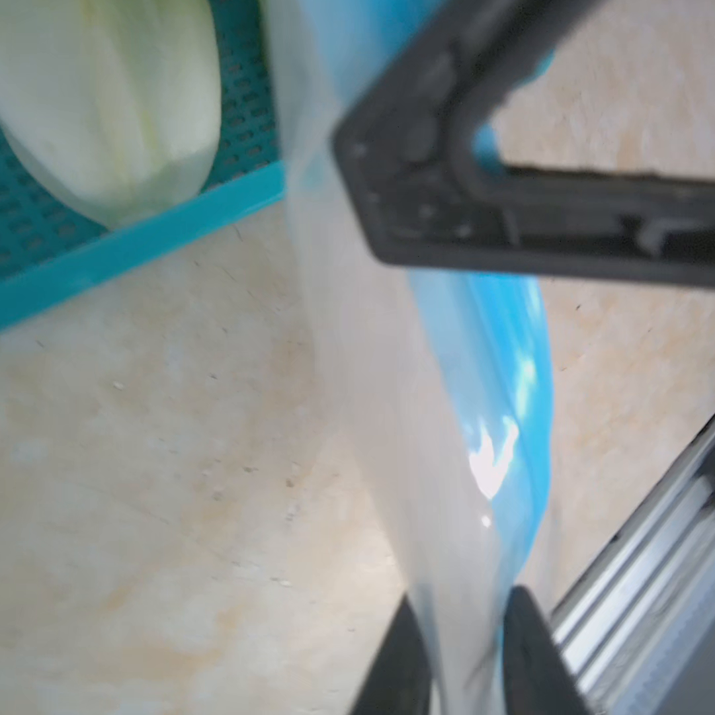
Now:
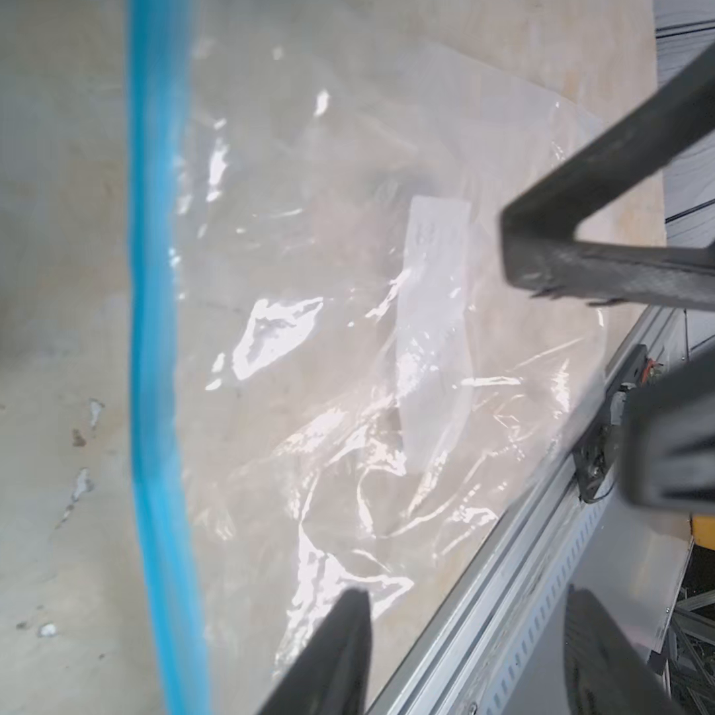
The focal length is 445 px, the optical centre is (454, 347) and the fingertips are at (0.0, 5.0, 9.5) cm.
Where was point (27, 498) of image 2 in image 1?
[268, 515]
